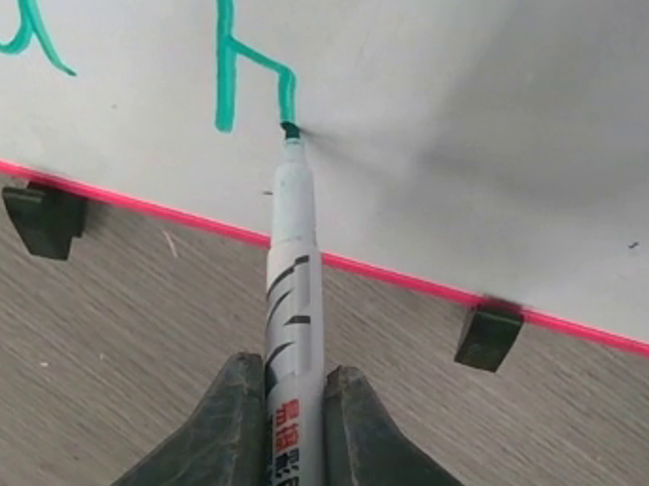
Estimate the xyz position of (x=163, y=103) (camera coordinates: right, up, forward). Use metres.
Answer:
(-0.038, 0.033, 0.194)

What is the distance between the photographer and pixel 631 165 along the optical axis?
15.6cm

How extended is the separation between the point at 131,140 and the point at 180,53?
0.046 m

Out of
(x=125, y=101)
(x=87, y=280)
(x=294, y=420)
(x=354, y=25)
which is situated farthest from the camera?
(x=87, y=280)

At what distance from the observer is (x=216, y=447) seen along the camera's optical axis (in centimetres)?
9.9

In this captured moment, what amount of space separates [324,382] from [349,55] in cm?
6.5

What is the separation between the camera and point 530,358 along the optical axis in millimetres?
260

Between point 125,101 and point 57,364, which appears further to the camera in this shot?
point 57,364

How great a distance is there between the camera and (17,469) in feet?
1.021

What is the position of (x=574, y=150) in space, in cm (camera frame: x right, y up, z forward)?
(4.8, 1.8, 15.9)

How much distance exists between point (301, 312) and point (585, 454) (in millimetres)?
164

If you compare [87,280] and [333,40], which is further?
[87,280]

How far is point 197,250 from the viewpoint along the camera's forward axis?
0.273 meters

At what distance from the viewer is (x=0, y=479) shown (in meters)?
0.314

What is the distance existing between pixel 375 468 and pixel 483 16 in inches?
3.16

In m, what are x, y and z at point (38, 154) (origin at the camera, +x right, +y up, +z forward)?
(-0.083, 0.026, 0.238)

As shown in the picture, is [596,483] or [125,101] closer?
[125,101]

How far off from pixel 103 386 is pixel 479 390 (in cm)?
13.4

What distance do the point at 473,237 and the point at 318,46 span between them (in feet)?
0.220

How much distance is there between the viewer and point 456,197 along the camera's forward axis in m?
0.188

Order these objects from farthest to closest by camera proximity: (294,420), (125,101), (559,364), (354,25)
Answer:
(559,364) > (125,101) > (354,25) > (294,420)

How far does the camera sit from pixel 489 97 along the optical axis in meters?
0.154

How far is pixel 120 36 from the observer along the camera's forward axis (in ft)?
0.580
